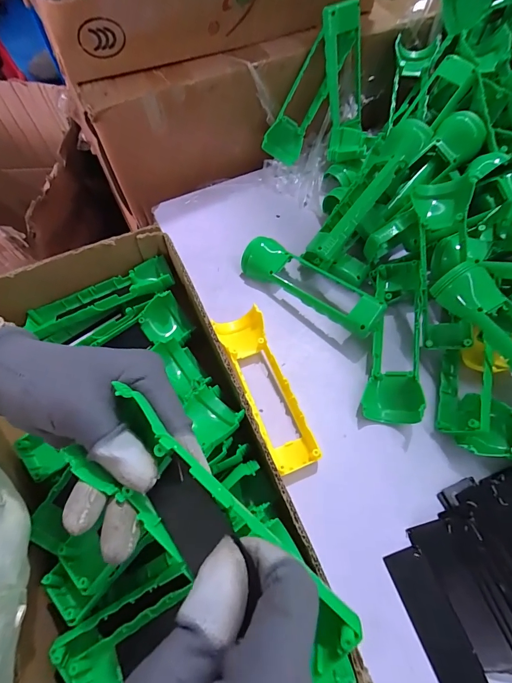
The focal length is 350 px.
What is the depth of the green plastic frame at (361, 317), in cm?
38.0
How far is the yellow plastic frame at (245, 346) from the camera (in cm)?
34.0
